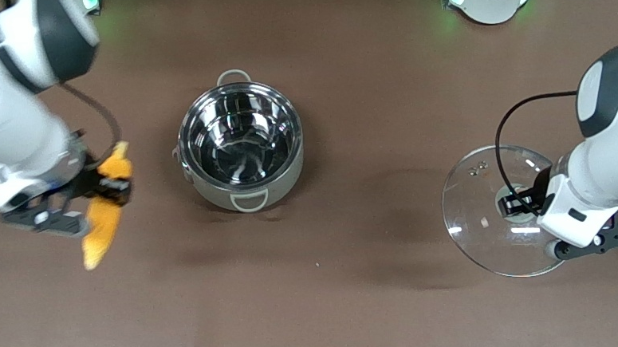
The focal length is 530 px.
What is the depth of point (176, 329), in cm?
103.0
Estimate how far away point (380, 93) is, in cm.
119.4
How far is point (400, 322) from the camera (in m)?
1.02
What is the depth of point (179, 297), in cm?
105.0
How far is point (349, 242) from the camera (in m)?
1.08
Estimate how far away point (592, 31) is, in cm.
124.9
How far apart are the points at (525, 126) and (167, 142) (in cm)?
79.1
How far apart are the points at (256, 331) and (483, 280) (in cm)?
46.3
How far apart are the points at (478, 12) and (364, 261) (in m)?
0.67
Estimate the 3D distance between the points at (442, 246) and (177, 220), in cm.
55.0
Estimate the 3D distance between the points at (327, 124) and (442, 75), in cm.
29.6
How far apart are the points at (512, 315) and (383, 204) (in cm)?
32.7
